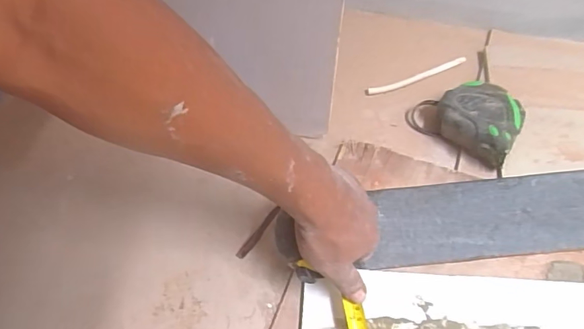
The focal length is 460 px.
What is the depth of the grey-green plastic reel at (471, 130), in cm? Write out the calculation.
Edge pixels: (435, 103), (513, 144)
Actual size ~ 10.2 cm
Size in pixels = sqrt((513 - 435)**2 + (144 - 103)**2) = 88 px
Distance = focal length * actual size / size in pixels = 460 * 10.2 / 88 = 53.3 cm
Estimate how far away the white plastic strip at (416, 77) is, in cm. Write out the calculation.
Edge pixels: (365, 94), (466, 61)
Actual size ~ 13.8 cm
Size in pixels = sqrt((466 - 365)**2 + (94 - 61)**2) = 106 px
Distance = focal length * actual size / size in pixels = 460 * 13.8 / 106 = 59.9 cm
